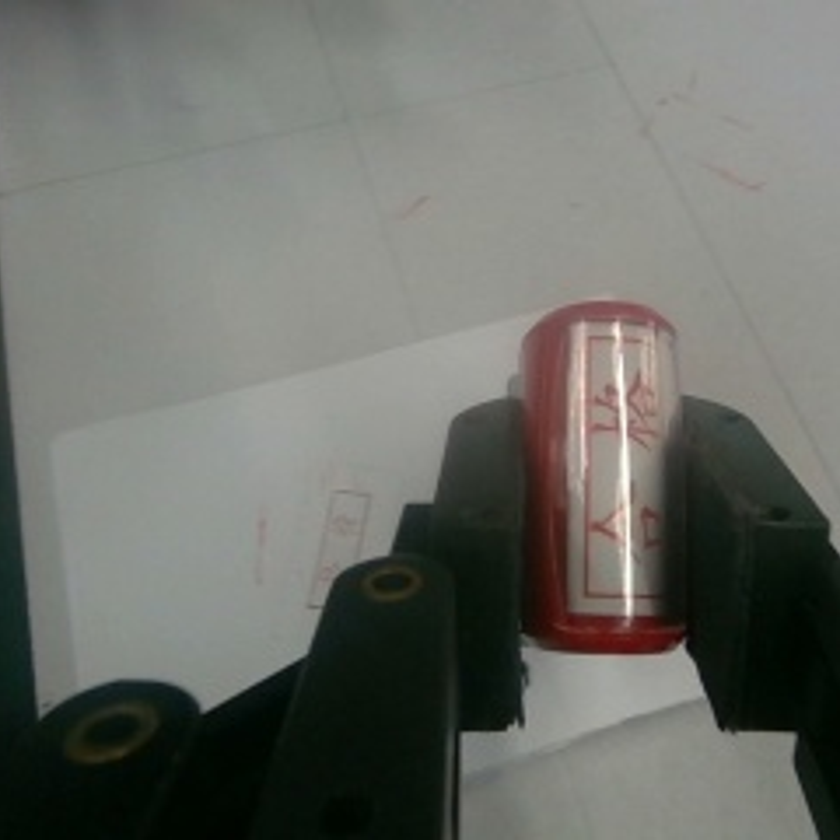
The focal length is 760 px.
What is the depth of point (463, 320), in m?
0.215
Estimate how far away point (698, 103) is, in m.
0.255
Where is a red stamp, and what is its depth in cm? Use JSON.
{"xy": [603, 474], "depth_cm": 9.2}
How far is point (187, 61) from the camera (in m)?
0.249
